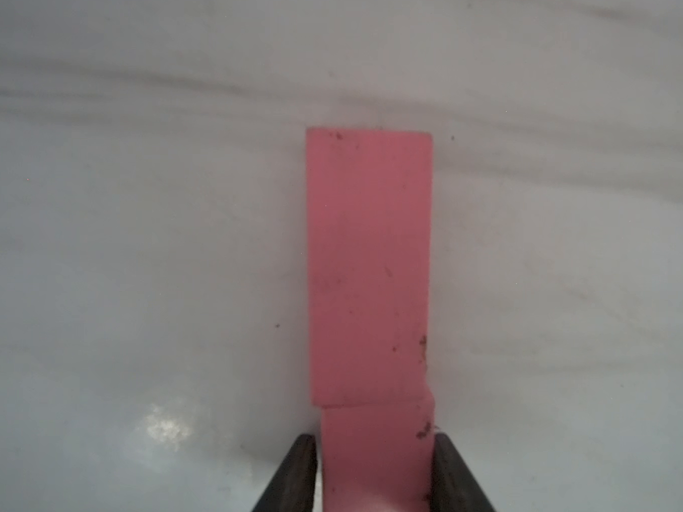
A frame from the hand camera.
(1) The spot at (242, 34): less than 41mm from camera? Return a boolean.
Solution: False
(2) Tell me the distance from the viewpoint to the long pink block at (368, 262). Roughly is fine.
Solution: 75mm.
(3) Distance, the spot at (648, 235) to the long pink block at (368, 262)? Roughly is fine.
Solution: 88mm.
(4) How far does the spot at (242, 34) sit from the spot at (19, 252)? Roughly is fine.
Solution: 72mm.
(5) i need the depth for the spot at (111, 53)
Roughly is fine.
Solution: 83mm.
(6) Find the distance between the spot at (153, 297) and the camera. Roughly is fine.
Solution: 91mm.
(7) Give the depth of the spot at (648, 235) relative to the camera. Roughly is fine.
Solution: 93mm.
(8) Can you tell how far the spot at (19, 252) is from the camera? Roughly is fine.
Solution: 88mm.
